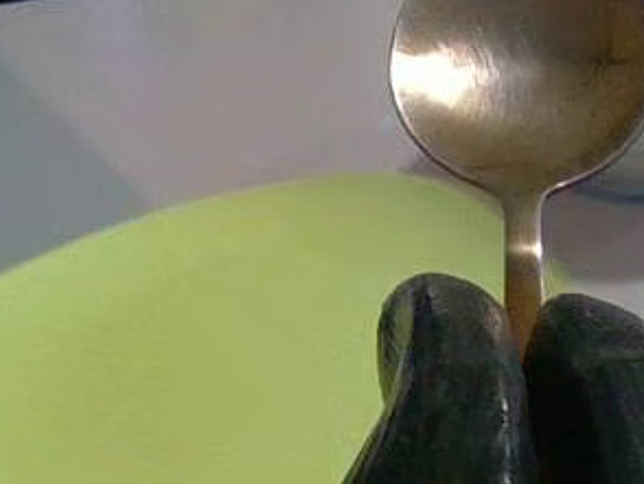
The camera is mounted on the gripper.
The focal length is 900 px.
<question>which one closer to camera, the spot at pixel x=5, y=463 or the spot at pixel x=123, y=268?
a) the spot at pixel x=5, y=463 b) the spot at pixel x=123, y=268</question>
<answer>a</answer>
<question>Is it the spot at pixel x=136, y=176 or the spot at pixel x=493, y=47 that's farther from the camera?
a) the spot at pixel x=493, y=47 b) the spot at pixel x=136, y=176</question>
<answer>b</answer>
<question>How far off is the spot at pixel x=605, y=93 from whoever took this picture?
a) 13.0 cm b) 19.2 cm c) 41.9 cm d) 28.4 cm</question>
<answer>a</answer>
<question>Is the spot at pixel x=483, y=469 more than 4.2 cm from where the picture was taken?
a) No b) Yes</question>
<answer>b</answer>
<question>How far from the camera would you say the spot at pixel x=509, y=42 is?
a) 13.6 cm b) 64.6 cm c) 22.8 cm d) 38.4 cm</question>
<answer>a</answer>
